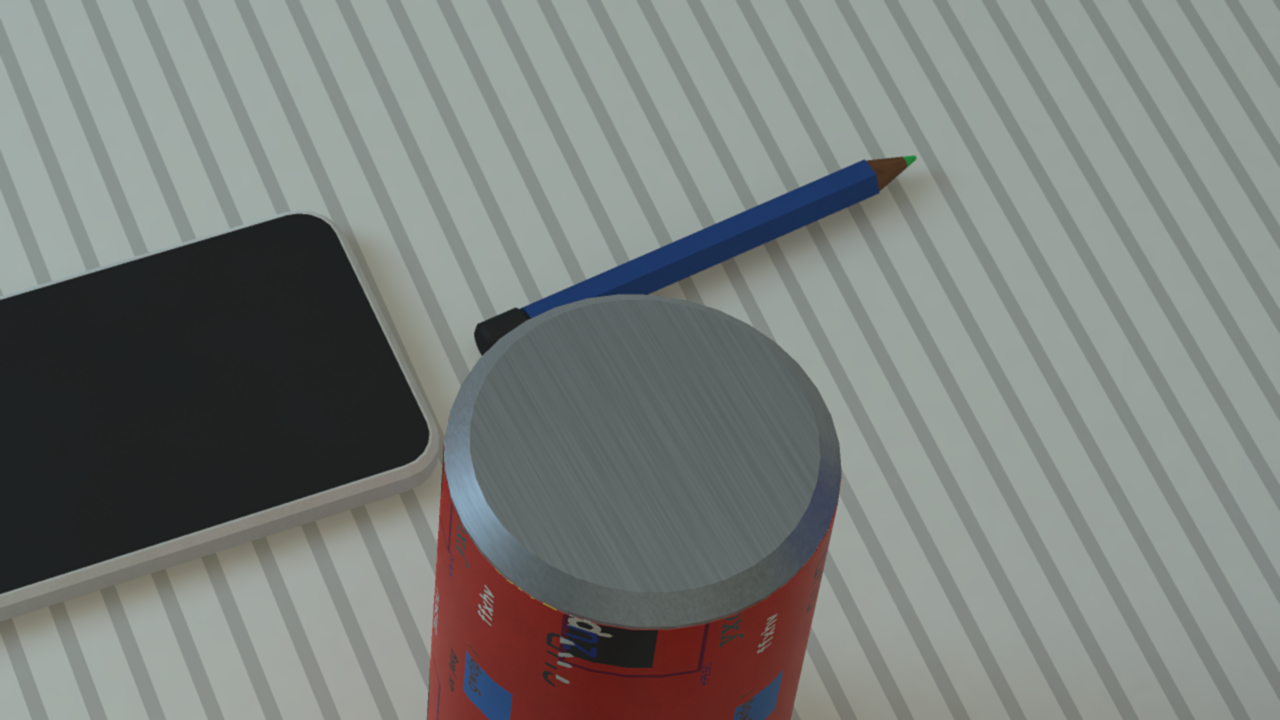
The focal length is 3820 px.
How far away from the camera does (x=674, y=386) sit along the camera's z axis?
0.635 metres

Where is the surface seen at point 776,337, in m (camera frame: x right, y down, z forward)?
(0.028, -0.005, 0.793)

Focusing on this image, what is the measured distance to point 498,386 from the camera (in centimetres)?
63.3

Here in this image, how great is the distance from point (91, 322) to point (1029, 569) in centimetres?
19.6

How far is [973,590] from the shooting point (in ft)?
2.498

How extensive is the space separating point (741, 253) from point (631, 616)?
0.651 feet

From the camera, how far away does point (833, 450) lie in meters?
0.634

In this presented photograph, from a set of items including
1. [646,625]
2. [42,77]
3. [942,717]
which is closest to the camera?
[646,625]

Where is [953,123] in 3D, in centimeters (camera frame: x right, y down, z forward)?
(6.8, -5.1, 83.0)

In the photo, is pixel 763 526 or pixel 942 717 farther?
pixel 942 717

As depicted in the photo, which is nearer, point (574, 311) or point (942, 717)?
point (574, 311)

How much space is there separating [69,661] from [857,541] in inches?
6.22

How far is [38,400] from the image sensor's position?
29.93 inches

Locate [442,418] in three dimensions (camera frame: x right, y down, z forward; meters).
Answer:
(-0.040, 0.012, 0.775)

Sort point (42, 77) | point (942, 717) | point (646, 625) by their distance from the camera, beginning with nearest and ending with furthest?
point (646, 625) < point (942, 717) < point (42, 77)

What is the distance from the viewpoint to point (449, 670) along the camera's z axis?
662mm

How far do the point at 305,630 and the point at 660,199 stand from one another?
0.427ft

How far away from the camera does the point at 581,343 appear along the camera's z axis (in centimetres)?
63.9

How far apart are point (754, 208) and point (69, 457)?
0.504 ft

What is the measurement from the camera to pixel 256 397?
76.5 centimetres

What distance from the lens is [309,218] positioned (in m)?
0.791

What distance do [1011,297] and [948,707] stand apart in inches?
4.00

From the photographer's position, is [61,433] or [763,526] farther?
[61,433]
